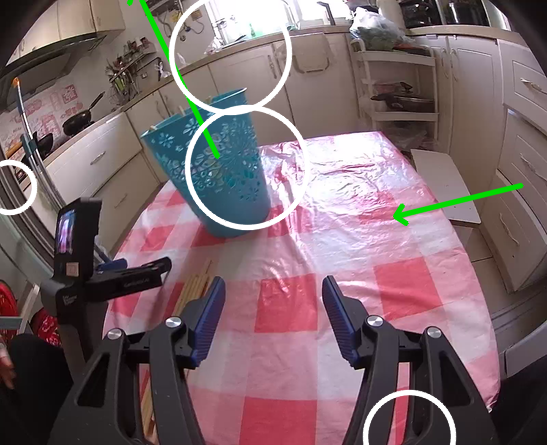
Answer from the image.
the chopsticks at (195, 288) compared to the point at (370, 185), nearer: The chopsticks at (195, 288).
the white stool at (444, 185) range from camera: 0.438m.
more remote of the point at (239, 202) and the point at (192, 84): The point at (192, 84).
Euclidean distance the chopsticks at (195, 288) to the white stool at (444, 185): 0.641m.
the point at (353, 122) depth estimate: 0.993m.
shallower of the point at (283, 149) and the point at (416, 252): The point at (416, 252).
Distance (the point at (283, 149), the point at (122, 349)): 0.423m.
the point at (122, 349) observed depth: 0.055m.
